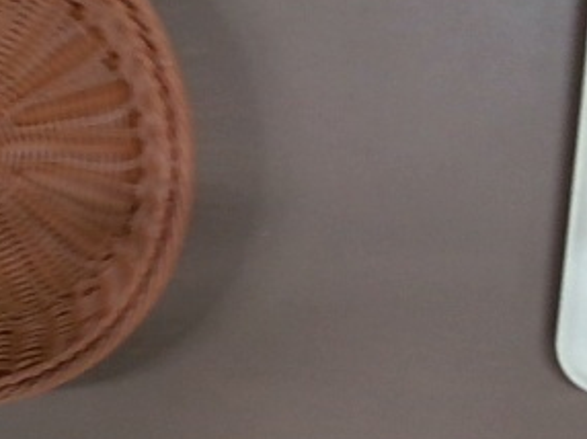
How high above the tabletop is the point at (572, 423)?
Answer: About 0.0 cm
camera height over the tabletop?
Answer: About 46.5 cm
